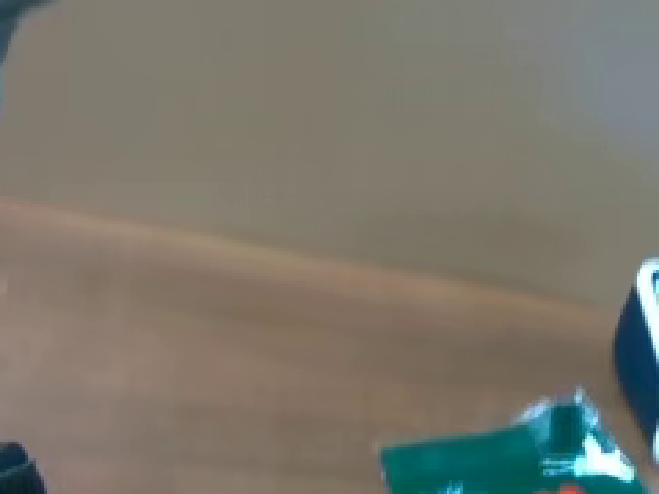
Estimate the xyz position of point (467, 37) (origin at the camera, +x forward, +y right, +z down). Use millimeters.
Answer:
(625, 98, -149)

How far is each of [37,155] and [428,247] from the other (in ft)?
0.97

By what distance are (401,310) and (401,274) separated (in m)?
0.05

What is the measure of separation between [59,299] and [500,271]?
32.2 centimetres

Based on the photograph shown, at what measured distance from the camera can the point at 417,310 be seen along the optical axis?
67.2cm

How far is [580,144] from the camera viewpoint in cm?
65.9

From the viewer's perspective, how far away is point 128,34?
0.65 meters

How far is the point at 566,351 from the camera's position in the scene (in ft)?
2.14

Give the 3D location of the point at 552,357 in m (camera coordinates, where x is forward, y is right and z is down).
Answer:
(0.644, 0.163, 0.081)

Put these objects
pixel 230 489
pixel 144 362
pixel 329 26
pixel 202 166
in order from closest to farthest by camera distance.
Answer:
pixel 230 489, pixel 144 362, pixel 329 26, pixel 202 166

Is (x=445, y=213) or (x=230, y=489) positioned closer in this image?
(x=230, y=489)

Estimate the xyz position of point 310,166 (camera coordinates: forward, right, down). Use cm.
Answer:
(68.5, -1.2, -6.0)

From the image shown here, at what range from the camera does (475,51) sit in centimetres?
62.9

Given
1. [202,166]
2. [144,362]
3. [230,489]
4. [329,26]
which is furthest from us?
[202,166]

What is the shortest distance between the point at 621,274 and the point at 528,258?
81mm

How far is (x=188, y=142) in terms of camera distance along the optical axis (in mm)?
684

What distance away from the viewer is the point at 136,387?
0.55 m

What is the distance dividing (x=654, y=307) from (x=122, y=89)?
402 millimetres

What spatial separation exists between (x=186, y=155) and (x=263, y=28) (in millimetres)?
115

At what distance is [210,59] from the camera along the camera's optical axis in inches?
25.64

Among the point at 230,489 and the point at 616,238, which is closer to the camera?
the point at 230,489

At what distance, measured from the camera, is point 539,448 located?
20.10 inches

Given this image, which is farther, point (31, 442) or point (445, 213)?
point (445, 213)
